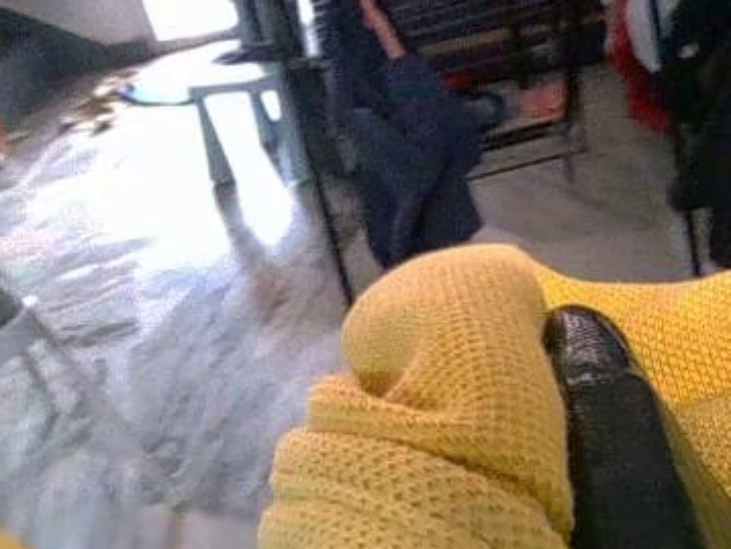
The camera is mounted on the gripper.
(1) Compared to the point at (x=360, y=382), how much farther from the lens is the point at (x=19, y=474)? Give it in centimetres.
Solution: 124.2
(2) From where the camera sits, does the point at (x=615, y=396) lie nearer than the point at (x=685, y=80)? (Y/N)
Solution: Y
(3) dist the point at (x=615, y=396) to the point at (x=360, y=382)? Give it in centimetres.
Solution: 2.4
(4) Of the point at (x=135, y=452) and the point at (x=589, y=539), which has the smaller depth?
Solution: point at (x=589, y=539)
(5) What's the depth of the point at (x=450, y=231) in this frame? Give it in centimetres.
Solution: 75.4
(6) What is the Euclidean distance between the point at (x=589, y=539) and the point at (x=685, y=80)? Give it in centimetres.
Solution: 77.5
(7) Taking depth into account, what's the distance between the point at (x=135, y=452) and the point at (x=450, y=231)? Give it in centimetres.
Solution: 66.4
